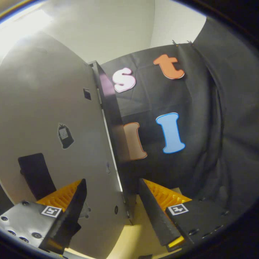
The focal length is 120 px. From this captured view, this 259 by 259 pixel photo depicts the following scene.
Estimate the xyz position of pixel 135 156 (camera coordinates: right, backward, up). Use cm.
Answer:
(4.2, -80.7, -22.0)

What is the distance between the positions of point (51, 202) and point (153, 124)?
735 mm

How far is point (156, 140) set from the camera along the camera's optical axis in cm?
75.6

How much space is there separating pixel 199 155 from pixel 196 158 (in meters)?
0.03

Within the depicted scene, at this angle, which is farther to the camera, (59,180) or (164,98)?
(164,98)

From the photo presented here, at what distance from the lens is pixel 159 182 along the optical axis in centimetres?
75.4

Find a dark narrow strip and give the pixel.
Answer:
(108,104)

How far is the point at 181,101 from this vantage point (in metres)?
0.69

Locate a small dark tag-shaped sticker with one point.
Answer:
[65, 136]

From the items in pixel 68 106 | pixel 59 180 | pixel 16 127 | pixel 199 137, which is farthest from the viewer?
pixel 199 137

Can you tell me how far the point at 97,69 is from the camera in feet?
1.50

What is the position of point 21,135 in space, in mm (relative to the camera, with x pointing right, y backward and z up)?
(-148, -112, -7)

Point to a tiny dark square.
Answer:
(87,94)

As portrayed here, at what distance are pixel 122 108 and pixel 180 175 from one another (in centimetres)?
67.2

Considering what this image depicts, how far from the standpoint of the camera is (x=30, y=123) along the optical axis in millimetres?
133

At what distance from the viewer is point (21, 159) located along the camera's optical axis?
0.336ft

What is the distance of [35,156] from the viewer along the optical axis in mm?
128

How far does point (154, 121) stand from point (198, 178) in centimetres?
56.2

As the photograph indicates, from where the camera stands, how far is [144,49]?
74.4 cm

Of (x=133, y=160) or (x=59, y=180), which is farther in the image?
(x=133, y=160)
